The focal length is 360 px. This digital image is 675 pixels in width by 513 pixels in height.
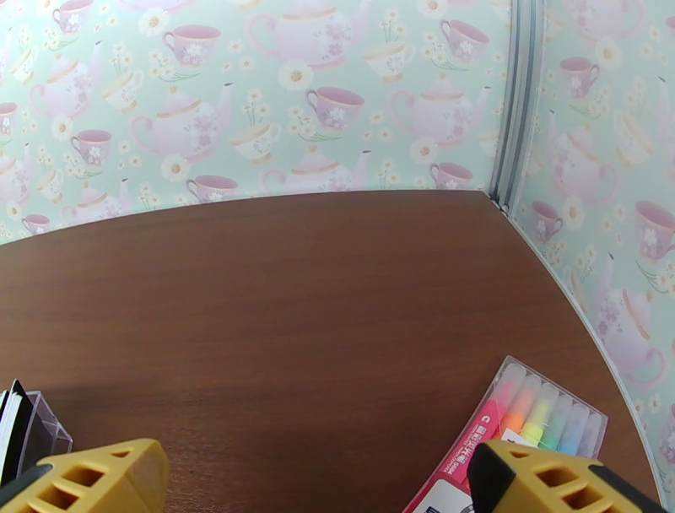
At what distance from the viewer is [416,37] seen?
1.100 feet

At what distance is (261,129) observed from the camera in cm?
39.7

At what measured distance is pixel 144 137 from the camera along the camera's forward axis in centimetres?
37.4

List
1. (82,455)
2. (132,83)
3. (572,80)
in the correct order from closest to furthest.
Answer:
(82,455)
(572,80)
(132,83)

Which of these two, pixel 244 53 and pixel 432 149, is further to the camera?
pixel 432 149

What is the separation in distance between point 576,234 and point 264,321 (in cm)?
34.9

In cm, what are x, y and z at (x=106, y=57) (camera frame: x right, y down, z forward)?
(-27.5, -26.9, 29.2)

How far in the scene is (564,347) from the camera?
0.231m

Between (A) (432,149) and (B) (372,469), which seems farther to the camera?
(A) (432,149)

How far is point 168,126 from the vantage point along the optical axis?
0.373 meters

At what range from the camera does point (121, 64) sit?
0.304 m

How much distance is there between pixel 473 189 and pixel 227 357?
1.335 ft

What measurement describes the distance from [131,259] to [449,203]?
14.04 inches

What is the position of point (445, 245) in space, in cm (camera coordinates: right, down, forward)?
(10.8, -3.3, 33.2)

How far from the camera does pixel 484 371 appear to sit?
0.730 ft

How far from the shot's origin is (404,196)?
0.408 m

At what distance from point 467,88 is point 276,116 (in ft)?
0.804

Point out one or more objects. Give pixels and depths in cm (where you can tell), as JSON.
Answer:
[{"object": "highlighter pack", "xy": [517, 426], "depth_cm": 17.5}, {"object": "clear box", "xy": [40, 432]}]
